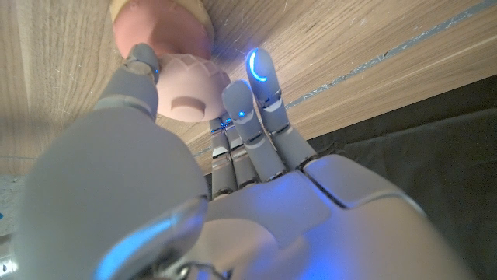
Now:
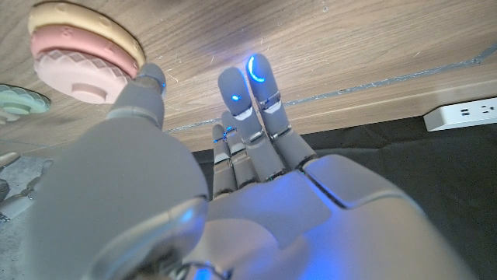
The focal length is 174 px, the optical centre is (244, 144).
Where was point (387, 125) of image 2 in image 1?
out of view
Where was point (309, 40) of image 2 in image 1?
out of view
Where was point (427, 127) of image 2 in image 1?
out of view
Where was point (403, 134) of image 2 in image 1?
out of view
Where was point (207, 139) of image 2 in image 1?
hidden
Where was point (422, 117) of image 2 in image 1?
out of view
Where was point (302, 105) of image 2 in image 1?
[419, 47]
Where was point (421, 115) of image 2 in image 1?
out of view
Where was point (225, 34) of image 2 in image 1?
out of view
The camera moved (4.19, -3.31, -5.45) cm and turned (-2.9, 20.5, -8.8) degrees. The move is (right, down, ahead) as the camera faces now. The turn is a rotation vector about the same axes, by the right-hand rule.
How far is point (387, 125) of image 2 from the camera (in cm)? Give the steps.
In image 1: out of view, so can't triangulate
Estimated depth ≈ 51.2 cm
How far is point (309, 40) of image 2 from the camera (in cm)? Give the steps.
In image 1: out of view, so can't triangulate
Estimated depth ≈ 20.5 cm
